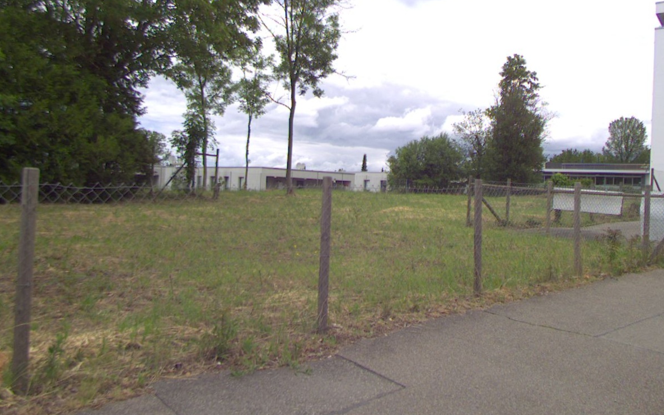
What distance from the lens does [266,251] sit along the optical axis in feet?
29.8

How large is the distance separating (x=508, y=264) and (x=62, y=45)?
16868 mm

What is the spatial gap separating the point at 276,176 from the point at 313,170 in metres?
4.08

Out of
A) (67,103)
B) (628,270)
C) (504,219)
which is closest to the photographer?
(628,270)

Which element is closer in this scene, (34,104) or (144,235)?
(144,235)

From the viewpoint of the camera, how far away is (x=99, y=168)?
1894 cm

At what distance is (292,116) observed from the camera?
28.8m

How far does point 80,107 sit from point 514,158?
146 ft

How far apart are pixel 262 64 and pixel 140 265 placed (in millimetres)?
30078

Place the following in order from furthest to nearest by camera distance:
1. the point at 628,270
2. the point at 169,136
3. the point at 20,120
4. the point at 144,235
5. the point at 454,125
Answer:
the point at 454,125
the point at 169,136
the point at 20,120
the point at 144,235
the point at 628,270

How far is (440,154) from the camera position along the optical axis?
5395 centimetres

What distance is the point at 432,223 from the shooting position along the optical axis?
44.7 feet

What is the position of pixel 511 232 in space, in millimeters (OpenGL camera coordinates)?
(4214, -545, -12915)

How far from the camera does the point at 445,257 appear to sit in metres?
8.36

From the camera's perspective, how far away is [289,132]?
28.7 m

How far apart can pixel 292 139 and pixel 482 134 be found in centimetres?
3159

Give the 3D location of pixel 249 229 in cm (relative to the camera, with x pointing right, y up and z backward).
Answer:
(-168, -44, -1160)

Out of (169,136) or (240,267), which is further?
(169,136)

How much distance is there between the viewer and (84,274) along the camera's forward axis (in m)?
6.79

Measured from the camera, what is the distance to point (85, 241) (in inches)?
357

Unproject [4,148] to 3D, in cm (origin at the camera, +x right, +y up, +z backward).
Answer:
(-1005, 176, -1736)

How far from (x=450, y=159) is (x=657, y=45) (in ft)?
125
